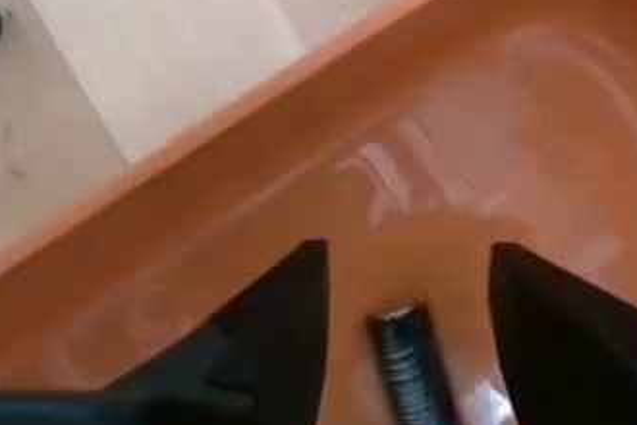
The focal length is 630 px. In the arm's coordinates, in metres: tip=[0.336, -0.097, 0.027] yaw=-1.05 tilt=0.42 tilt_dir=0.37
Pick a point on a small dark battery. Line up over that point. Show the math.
Small dark battery: at (410, 366)
Spot straight below the gripper: (398, 246)
Gap right in the picture: about 0.001 m
Gap up in the picture: about -0.024 m
Picture right, in the arm's axes = (cos(yaw), sin(yaw)) = (cos(-1.05), sin(-1.05)) = (0.498, -0.867)
Picture up, in the arm's axes = (-sin(yaw), cos(yaw)) = (0.867, 0.498)
Move = gap right * picture right + gap up * picture up = 0.001 * (0.498, -0.867) + (-0.024) * (0.867, 0.498) = (-0.020, -0.013) m
Goal = tip + move = (0.336, -0.097) + (-0.020, -0.013) = (0.316, -0.110) m
Length of the move = sqrt((-0.020)^2 + (-0.013)^2) = 0.024 m
Lined up already (within 0.02 m)? 0.024 >= 0.02, so no
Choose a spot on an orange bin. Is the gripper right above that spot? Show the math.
Orange bin: at (618, 101)
Spot straight below the gripper: (398, 246)
Gap right in the picture: about 0.048 m
Gap up in the picture: about 0.031 m
Picture right, in the arm's axes = (cos(yaw), sin(yaw)) = (cos(-1.05), sin(-1.05)) = (0.498, -0.867)
Picture up, in the arm's axes = (-sin(yaw), cos(yaw)) = (0.867, 0.498)
Move = gap right * picture right + gap up * picture up = 0.048 * (0.498, -0.867) + 0.031 * (0.867, 0.498) = (0.051, -0.026) m
Goal = tip + move = (0.336, -0.097) + (0.051, -0.026) = (0.387, -0.123) m
Length of the move = sqrt(0.051^2 + (-0.026)^2) = 0.057 m
Lined up (within 0.02 m)? 0.057 >= 0.02, so no
